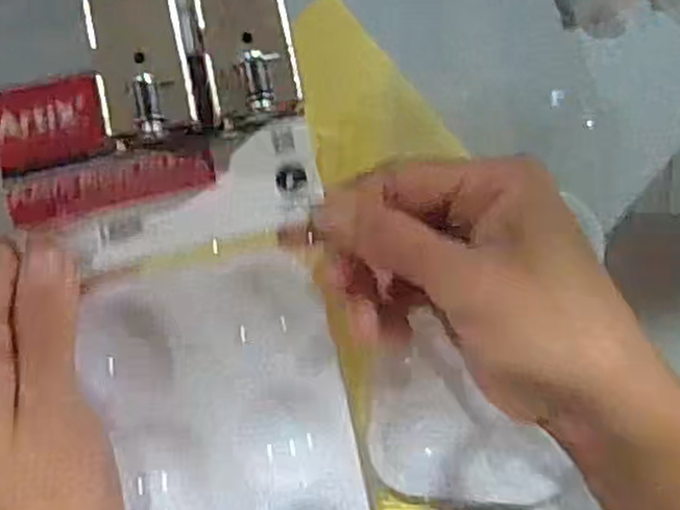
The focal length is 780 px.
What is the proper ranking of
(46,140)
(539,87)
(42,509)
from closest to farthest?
(42,509) → (46,140) → (539,87)

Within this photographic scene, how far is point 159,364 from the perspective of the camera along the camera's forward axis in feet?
0.834

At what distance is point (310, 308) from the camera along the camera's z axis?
0.260 metres

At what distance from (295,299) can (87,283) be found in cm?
6.7

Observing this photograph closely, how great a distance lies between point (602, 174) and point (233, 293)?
18.5cm

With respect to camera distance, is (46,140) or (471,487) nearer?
(46,140)

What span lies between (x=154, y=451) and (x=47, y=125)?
11.1 cm

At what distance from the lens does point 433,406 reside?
31.9cm

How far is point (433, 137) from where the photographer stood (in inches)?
13.07

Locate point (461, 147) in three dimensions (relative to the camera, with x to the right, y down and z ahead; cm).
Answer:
(5.1, -4.6, 33.1)

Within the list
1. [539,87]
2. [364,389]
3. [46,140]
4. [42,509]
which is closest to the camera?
[42,509]

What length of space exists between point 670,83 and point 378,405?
0.195m

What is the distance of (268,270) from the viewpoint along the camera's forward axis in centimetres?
25.8

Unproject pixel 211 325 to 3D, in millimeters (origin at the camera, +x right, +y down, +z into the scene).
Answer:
(-42, 22, 256)

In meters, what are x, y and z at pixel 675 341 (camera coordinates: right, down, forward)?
(0.148, 0.037, 0.365)

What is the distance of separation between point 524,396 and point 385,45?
15.7 cm

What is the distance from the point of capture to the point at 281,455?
26.5 cm

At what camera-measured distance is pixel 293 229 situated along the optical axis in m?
0.258

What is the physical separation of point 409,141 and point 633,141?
0.341ft

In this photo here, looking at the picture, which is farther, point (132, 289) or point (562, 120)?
point (562, 120)

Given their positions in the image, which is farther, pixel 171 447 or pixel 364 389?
pixel 364 389

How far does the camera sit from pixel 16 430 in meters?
0.216

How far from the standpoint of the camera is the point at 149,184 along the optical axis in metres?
0.248
